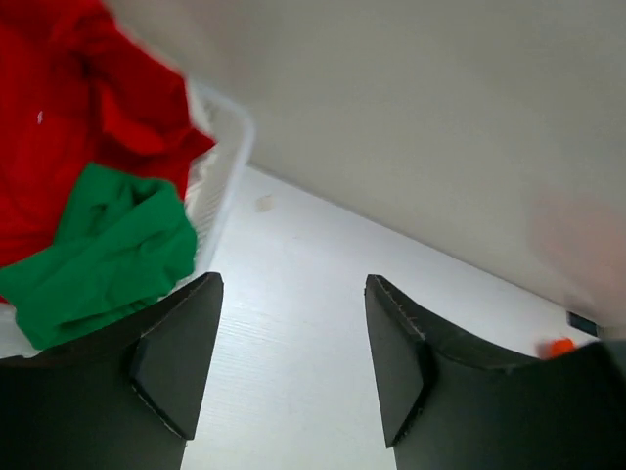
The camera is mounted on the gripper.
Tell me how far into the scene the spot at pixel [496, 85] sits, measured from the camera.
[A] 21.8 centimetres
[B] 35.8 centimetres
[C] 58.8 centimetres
[B] 35.8 centimetres
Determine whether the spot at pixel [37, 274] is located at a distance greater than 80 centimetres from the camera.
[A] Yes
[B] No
[B] No
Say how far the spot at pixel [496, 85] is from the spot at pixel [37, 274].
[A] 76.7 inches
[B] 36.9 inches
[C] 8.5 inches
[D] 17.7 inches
[D] 17.7 inches
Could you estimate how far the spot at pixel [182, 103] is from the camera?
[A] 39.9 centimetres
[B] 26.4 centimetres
[A] 39.9 centimetres
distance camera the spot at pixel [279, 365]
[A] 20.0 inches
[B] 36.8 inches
[A] 20.0 inches
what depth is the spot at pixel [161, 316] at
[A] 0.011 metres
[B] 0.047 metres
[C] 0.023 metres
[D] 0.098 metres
[D] 0.098 metres
